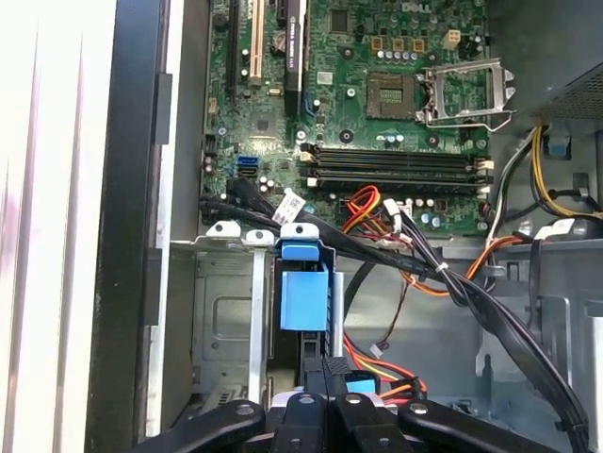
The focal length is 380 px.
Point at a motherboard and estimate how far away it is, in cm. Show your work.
Pixel: (318, 94)
Opposite edges: (205, 117), (470, 117)
Size in the image = 470 - 205 = 265 px
Physical size ≈ 22.3 cm
Depth = focal length * physical size / size in the image = 380 * 22.3 / 265 = 32.0 cm
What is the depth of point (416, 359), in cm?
32.4
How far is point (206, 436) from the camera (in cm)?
9.4
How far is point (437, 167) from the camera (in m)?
0.310
